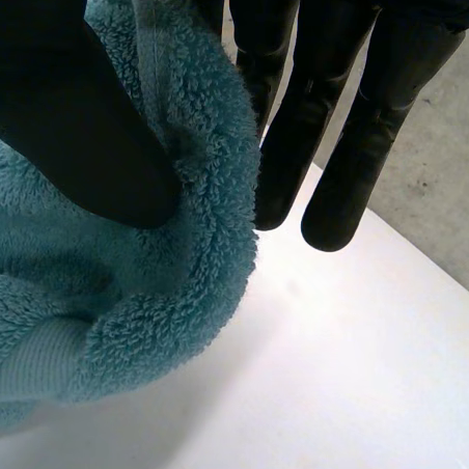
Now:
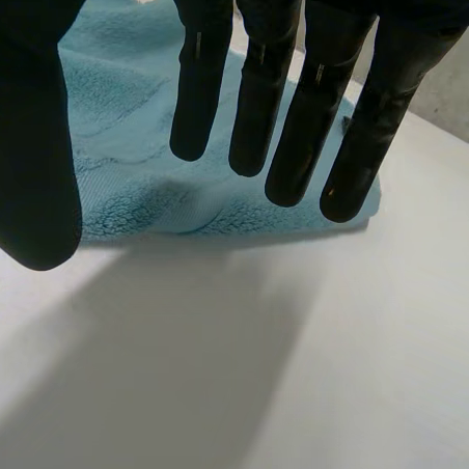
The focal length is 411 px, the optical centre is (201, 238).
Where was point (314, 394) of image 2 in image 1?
out of view
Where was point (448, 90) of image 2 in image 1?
out of view
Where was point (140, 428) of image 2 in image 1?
out of view
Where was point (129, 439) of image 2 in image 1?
out of view
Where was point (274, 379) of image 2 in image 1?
out of view
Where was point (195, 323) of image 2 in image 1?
out of view
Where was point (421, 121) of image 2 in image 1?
out of view
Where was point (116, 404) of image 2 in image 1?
out of view
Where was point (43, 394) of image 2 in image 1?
out of view
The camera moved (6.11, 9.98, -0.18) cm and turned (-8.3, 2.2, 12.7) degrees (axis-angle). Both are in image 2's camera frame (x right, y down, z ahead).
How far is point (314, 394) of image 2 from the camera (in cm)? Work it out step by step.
Same point in image 1: out of view, so can't triangulate
Estimated depth ≈ 22.6 cm
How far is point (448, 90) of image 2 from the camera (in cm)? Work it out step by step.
Same point in image 1: out of view, so can't triangulate
Estimated depth ≈ 57.1 cm
